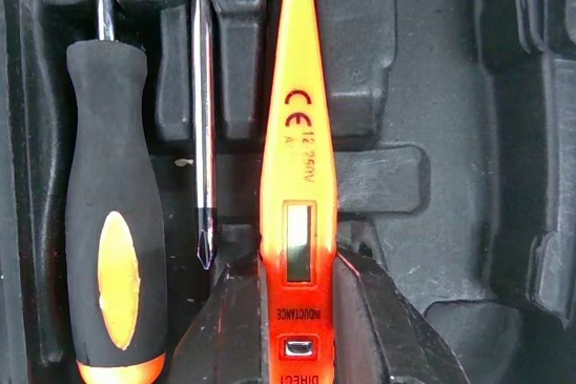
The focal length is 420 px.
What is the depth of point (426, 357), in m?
0.06
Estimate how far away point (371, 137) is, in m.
0.10
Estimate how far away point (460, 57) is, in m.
0.11
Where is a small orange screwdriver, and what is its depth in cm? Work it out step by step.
Pixel: (292, 210)
Endpoints: (261, 212), (336, 212)
Size in pixels = 336 - 261 = 75 px
True size ≈ 1.7 cm
Depth = focal length × true size / size in pixels = 420 × 1.7 / 75 = 9.5 cm
